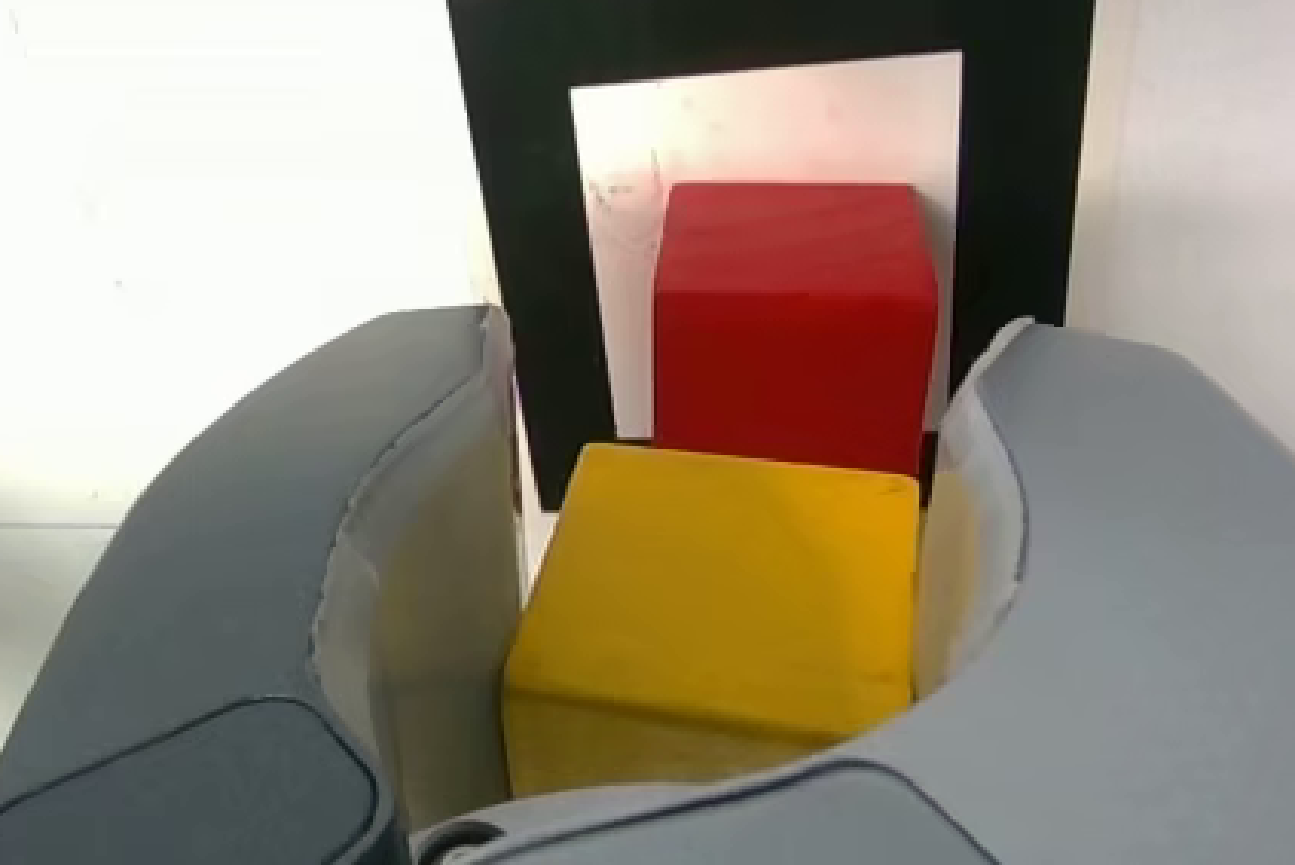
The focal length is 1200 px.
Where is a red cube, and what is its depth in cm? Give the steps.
Location: (792, 288)
Opposite edges: (655, 328), (936, 328)
Span in pixels = 936 - 655 = 281 px
True span: about 3.9 cm
Depth = focal length * true span / span in pixels = 1200 * 3.9 / 281 = 16.7 cm
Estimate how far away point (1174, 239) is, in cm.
19.0
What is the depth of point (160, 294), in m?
0.236
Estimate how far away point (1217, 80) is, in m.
0.176
